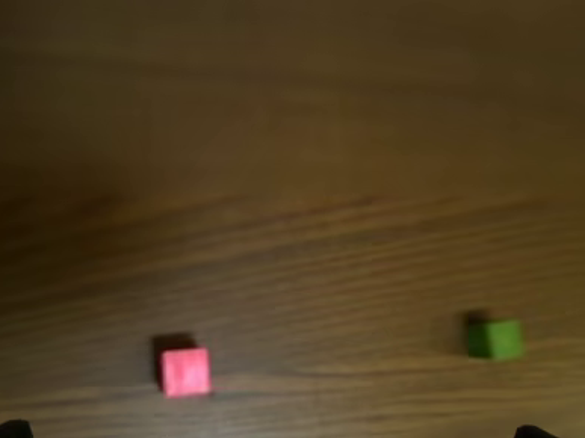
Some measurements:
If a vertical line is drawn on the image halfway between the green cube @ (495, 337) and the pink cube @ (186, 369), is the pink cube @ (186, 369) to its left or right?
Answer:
Left.
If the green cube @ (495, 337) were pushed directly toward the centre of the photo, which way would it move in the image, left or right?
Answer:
Left.
